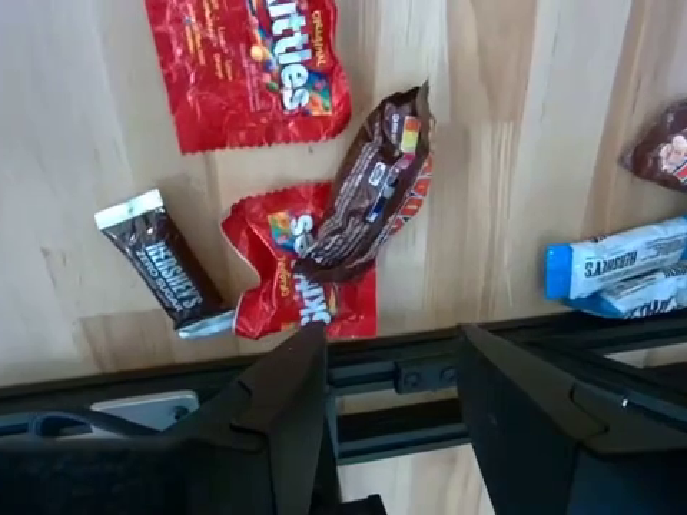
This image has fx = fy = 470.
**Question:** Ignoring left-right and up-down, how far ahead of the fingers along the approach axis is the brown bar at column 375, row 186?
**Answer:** roughly 91 mm

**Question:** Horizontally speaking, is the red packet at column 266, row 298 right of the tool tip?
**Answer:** no

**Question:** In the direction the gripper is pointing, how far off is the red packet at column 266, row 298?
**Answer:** roughly 97 mm

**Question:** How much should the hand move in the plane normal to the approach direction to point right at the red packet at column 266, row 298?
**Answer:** left: 49 mm and down: 33 mm

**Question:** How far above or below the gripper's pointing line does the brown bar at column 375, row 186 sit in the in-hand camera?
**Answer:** up: 20 mm

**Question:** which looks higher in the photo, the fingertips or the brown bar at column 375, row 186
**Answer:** the brown bar at column 375, row 186

